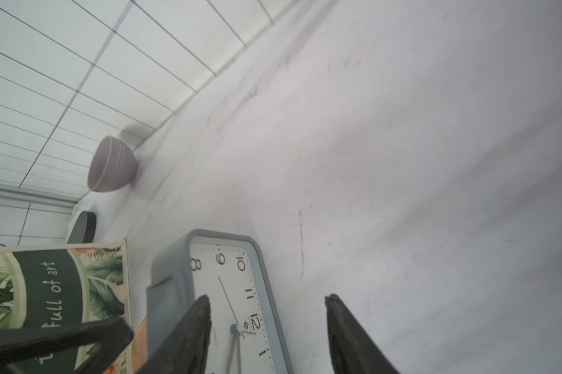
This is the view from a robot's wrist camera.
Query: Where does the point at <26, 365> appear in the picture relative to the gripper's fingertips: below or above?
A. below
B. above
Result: A
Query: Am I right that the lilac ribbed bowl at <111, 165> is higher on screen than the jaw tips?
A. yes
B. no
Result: A
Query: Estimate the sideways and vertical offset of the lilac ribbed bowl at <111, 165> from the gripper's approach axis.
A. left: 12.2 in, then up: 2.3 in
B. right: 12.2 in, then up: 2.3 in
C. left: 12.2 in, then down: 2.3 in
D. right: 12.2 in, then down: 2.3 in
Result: C
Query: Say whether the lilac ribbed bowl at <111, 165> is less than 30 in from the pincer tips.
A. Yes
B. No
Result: A
